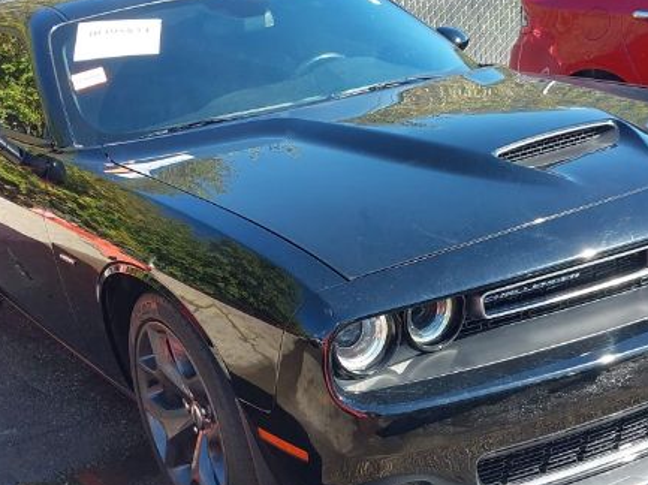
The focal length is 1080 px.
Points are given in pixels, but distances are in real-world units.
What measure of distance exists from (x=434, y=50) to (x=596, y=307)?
6.53 feet

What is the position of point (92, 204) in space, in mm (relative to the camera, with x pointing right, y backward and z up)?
(-714, -3390, 116)

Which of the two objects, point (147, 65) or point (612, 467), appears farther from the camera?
point (147, 65)

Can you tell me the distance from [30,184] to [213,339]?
1.37m

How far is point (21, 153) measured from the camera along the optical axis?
395 cm

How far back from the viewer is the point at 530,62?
6.22 m

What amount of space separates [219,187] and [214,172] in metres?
0.14

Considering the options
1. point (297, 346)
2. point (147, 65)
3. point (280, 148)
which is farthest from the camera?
point (147, 65)

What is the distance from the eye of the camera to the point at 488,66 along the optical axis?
14.2 feet

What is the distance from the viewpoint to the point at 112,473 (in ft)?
12.5

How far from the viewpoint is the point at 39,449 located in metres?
4.07

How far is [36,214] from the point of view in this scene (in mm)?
3837

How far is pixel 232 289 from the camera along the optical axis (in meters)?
2.66

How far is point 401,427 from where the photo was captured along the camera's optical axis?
7.93 ft

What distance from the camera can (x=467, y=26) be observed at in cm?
1126

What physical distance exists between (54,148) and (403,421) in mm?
1857

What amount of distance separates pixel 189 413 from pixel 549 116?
1.41 m

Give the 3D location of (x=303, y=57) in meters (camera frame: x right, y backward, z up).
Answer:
(-0.08, -4.05, 0.68)

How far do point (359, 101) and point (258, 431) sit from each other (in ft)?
4.76

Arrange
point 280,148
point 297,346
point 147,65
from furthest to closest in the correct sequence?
point 147,65 → point 280,148 → point 297,346

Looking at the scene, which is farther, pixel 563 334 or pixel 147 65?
pixel 147 65

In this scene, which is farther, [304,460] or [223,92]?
[223,92]

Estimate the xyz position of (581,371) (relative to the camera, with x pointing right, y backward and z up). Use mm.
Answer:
(607, -2516, -305)
